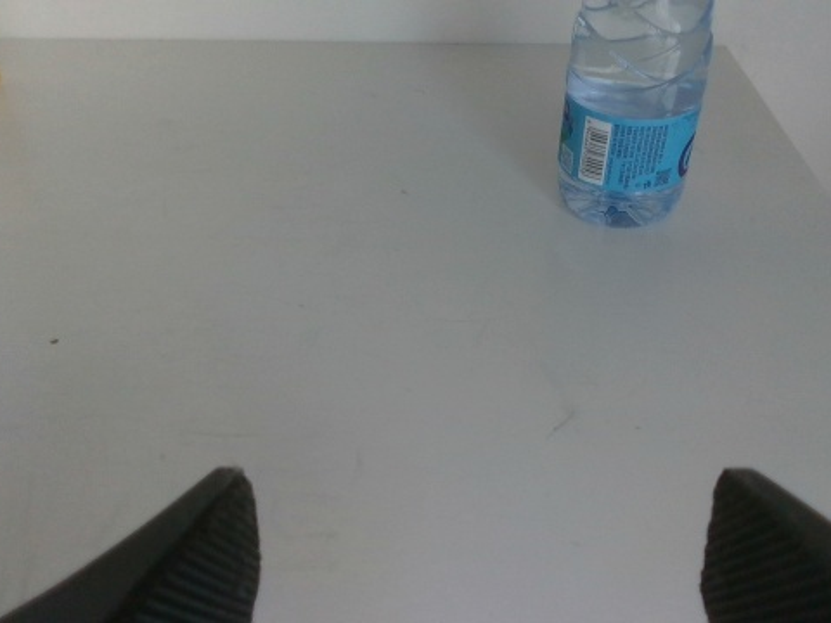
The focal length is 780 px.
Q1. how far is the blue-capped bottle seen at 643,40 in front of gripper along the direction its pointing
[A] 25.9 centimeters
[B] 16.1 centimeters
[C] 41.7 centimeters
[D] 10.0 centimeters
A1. A

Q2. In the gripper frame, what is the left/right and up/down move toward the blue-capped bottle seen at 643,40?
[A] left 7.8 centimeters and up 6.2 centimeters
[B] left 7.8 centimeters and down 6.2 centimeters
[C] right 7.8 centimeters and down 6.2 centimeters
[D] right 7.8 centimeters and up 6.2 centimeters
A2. D

